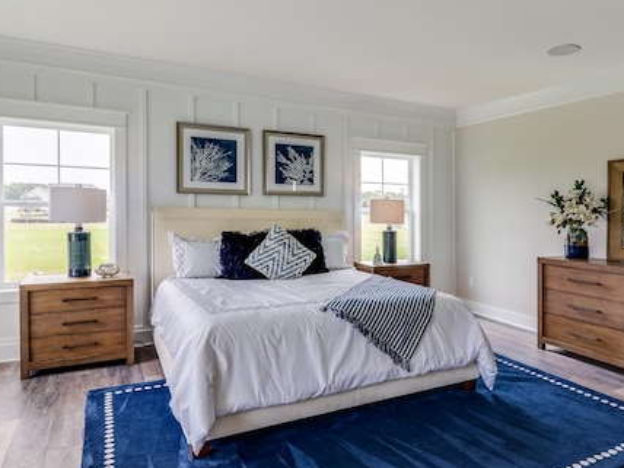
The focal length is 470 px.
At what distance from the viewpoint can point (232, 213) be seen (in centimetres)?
459

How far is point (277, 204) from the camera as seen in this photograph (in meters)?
4.87

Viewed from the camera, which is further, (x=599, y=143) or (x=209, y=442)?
(x=599, y=143)

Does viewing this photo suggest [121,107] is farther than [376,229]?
No

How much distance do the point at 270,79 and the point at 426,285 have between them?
268cm

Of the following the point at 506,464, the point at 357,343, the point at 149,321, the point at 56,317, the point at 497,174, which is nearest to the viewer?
the point at 506,464

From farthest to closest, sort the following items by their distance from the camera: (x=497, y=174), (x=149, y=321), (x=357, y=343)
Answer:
(x=497, y=174), (x=149, y=321), (x=357, y=343)

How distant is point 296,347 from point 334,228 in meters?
2.51

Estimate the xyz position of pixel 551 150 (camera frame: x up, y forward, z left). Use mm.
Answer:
(855, 4578, -2470)

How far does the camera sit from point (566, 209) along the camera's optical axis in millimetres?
4138

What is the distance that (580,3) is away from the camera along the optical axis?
2.66m

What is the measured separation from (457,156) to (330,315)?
3.81m

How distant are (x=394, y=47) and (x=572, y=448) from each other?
2.93m

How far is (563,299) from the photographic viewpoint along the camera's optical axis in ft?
13.0

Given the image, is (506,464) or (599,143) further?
(599,143)

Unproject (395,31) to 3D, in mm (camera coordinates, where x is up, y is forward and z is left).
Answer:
(1463, 3248, -607)

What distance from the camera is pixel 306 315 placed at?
270 cm

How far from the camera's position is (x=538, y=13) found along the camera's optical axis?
2830 mm

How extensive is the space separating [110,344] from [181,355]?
1554 mm

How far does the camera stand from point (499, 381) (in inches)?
133

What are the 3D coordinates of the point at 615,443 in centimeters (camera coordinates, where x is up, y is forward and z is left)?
(-112, 244, -162)

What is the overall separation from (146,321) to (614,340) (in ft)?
12.9

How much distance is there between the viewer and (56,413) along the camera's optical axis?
9.97 ft
